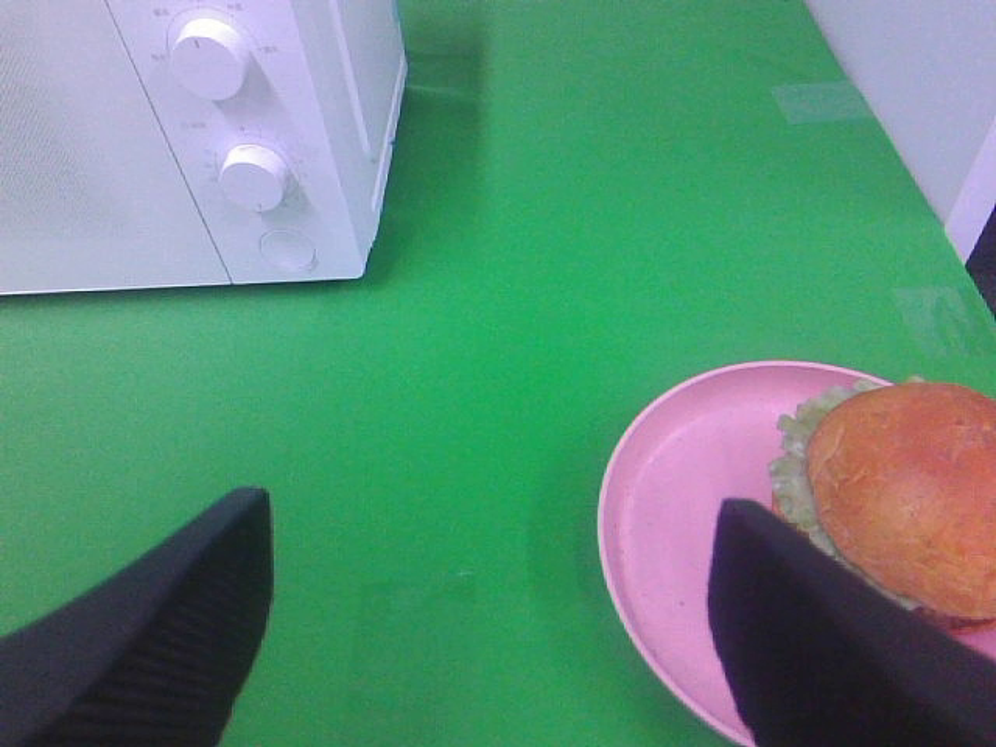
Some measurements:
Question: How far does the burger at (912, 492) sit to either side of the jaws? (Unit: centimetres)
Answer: right 15.9 cm

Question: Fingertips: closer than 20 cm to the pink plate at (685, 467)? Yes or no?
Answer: no

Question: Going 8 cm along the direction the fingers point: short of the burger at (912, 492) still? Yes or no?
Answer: yes

